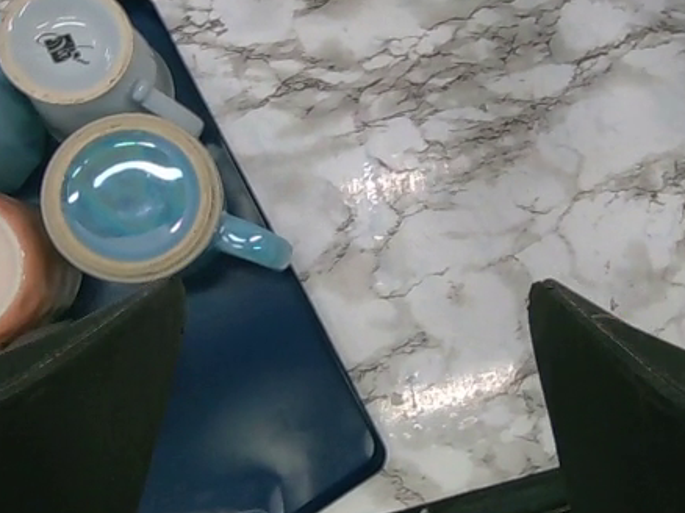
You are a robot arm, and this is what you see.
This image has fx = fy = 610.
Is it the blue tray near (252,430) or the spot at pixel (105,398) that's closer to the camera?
spot at pixel (105,398)
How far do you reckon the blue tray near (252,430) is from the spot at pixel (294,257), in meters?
0.118
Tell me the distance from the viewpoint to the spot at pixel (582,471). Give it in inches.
4.4
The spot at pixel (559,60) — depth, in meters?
0.466
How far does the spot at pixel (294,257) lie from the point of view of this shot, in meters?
0.428
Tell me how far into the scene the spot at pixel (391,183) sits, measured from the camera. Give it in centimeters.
44.0
